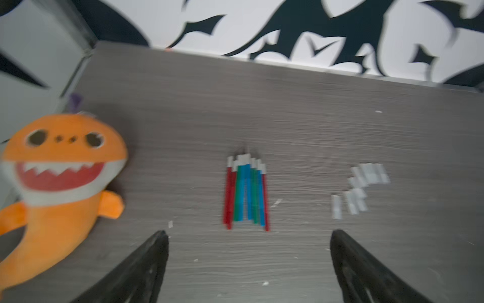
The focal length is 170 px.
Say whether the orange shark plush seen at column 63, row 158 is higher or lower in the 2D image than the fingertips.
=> higher
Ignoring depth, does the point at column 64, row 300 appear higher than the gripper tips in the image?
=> no
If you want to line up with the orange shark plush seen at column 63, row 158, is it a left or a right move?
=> left
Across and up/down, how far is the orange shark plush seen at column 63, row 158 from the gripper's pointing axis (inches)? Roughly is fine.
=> left 10 inches, down 1 inch
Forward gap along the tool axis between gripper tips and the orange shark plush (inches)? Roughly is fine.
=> approximately 5 inches
